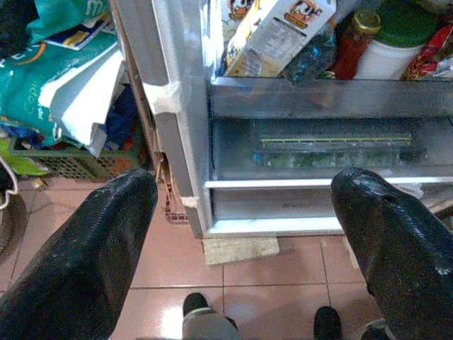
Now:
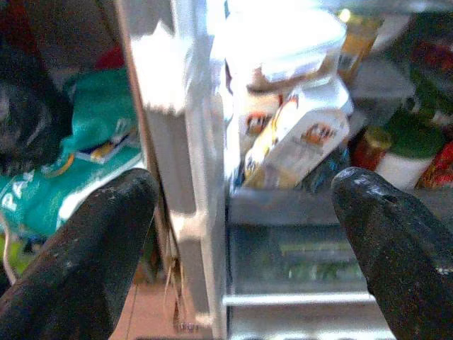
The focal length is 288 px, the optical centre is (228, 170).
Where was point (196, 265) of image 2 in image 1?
[176, 145]
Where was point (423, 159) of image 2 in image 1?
[411, 47]
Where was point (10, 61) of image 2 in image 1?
out of view
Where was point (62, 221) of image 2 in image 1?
[44, 108]
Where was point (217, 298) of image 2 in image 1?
[200, 181]
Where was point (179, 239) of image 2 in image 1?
[155, 113]
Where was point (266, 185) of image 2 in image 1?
[248, 74]
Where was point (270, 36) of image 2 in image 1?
out of view
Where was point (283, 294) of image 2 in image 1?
[262, 180]
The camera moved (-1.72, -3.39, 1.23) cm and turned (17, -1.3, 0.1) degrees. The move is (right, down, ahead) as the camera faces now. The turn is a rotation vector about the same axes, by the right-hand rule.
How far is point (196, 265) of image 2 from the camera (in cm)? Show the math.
Match in image 1: (176, 145)
Lens distortion: small
Corrected for the turn = (176, 145) rotated by (-17, 1.3, -0.1) degrees = (182, 231)
Shift in y = 231 − 265 = -34 px
Pixels from centre = 231 − 170 = 61 px
Depth = (focal length × move down − pixels from centre × move ahead) / shift = (288 × (-3.39) − 61 × 1.23) / (-34) = (-976.32 − 75.03) / (-34) = -1051.35 / (-34) = 30.9 cm
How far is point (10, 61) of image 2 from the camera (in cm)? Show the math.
Match in image 1: out of view, so can't triangulate
Depth by eye ≈ 41.7 cm
